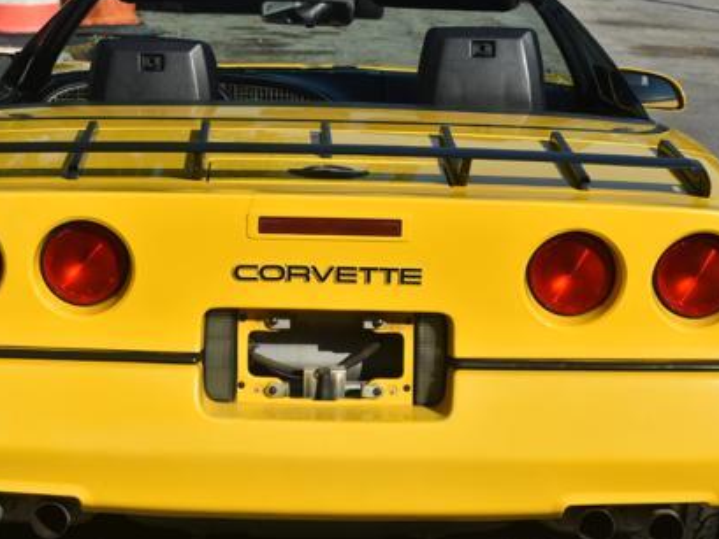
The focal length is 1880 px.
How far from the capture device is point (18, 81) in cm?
543

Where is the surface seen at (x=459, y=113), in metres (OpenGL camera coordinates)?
(0.26, 0.40, -4.86)

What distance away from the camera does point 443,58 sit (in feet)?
16.4

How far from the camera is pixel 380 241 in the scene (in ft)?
12.5

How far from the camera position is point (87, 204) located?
3.83m

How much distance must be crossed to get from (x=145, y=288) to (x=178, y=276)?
0.07 meters

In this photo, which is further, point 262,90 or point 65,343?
point 262,90

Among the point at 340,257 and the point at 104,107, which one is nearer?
the point at 340,257

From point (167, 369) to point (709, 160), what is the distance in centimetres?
153

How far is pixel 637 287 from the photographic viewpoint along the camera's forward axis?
3.91 meters

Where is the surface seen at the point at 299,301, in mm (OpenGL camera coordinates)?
(-121, -64, -3817)

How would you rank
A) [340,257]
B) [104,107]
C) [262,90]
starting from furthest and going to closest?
[262,90]
[104,107]
[340,257]

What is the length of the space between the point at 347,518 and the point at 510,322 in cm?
54

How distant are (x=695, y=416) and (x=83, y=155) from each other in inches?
56.1

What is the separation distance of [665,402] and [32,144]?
1.45 meters

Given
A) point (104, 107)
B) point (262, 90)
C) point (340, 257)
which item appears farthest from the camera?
point (262, 90)

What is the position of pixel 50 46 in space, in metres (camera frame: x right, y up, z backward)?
(-0.88, 0.64, -5.35)

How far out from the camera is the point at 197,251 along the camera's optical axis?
382cm

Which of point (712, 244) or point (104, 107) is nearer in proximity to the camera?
point (712, 244)

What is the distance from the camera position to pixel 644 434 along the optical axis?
3.88 meters

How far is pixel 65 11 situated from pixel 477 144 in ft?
5.26

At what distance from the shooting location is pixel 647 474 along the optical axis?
3921 mm

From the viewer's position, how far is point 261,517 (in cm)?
390
